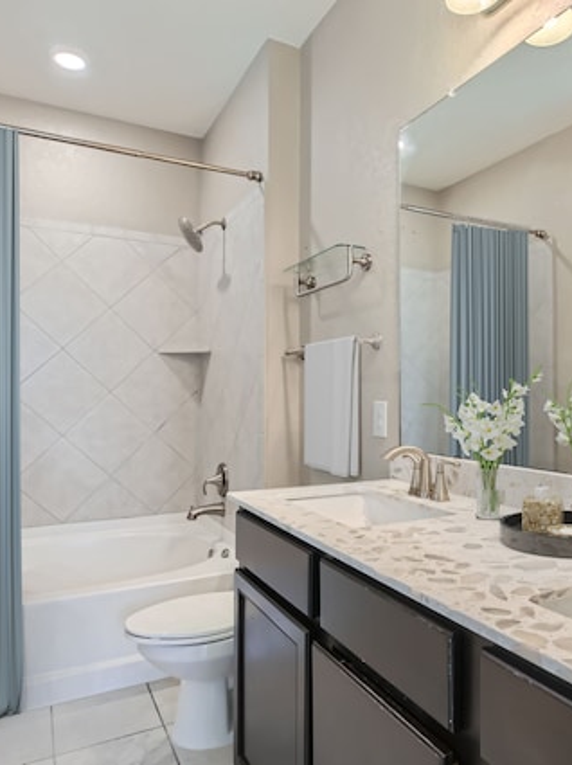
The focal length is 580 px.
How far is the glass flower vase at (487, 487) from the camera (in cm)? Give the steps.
Edges: (490, 461), (487, 520)
Physical size ≈ 13.9 cm
Size in pixels = √((490 − 487)² + (520 − 461)²) = 59 px
Distance = focal length × physical size / size in pixels = 580 × 13.9 / 59 = 136.6 cm
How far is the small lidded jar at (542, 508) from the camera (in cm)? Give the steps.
Edges: (542, 485), (542, 530)
Physical size ≈ 9.1 cm
Size in pixels = 530 − 485 = 45 px
Distance = focal length × physical size / size in pixels = 580 × 9.1 / 45 = 117.3 cm
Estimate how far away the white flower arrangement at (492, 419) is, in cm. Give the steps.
Edges: (457, 444), (542, 375)
Physical size ≈ 26.5 cm
Size in pixels = √((542 − 457)² + (444 − 375)²) = 109 px
Distance = focal length × physical size / size in pixels = 580 × 26.5 / 109 = 141.0 cm
